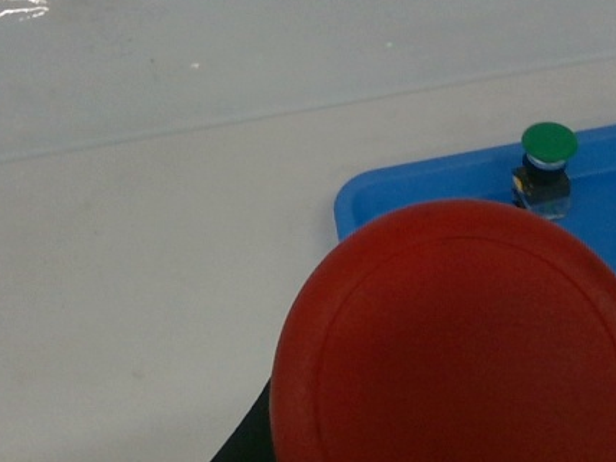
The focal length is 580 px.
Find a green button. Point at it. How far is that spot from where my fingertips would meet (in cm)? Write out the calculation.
Where the fingertips would meet: pixel (438, 285), depth ≈ 10.0 cm
Green button: pixel (550, 143), depth ≈ 39.7 cm
Forward = object depth - fingertip depth = 39.7 - 10.0 = 29.7 cm
Right of the fingertips ≈ 10.2 cm
Down from the fingertips ≈ -3.0 cm
Distance = sqrt(forward^2 + right^2 + down^2) = sqrt(29.7^2 + 10.2^2 + (-3.0)^2) = 31.5 cm
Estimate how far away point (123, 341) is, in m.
0.400
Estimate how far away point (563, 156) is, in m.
0.391
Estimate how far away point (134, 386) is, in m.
0.376
